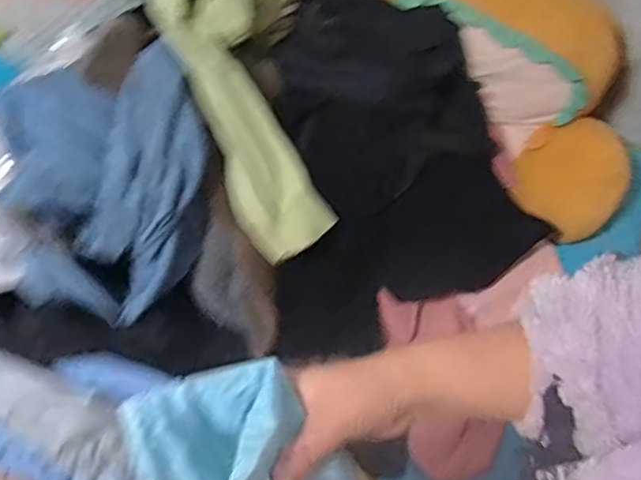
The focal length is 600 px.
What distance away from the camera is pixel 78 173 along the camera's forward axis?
74.1 centimetres

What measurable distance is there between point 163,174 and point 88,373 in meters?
0.287

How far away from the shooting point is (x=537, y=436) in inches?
15.74

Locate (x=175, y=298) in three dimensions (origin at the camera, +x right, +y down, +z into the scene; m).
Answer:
(-0.187, 0.072, 0.843)

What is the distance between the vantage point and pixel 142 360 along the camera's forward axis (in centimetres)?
83.3

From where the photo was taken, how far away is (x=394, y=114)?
0.859m

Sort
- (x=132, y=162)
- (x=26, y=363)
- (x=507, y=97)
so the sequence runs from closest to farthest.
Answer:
(x=132, y=162), (x=26, y=363), (x=507, y=97)

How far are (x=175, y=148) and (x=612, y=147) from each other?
63.8 centimetres

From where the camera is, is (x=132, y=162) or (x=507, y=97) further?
(x=507, y=97)

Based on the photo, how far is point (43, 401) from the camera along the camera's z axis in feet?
2.673

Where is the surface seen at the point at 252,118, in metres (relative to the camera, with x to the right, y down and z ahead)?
(-0.088, -0.166, 0.806)

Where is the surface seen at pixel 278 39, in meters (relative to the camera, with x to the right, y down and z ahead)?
(-0.061, -0.308, 0.899)

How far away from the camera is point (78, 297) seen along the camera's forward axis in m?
0.831

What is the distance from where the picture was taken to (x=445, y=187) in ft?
2.866

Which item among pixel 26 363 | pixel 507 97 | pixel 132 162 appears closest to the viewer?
pixel 132 162

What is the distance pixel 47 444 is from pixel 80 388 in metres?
0.073

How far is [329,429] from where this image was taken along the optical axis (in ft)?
1.255

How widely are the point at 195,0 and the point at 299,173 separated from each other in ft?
0.902

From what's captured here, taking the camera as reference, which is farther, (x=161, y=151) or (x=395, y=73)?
(x=395, y=73)

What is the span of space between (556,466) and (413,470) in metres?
0.471

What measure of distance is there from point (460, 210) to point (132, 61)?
49.6cm

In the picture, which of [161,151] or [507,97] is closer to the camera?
[161,151]

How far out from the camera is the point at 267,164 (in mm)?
805
